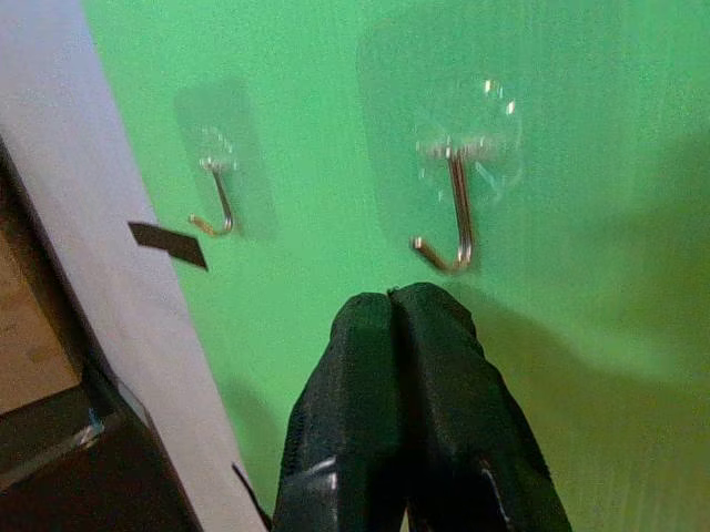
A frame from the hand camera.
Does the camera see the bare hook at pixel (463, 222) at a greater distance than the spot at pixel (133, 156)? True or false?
false
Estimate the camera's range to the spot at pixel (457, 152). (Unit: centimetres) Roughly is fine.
9 cm
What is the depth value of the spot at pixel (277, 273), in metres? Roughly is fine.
0.16 m
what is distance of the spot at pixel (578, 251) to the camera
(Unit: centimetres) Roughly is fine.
8 cm
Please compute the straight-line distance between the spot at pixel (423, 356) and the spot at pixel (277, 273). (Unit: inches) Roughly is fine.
4 in
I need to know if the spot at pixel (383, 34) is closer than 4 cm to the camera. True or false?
false
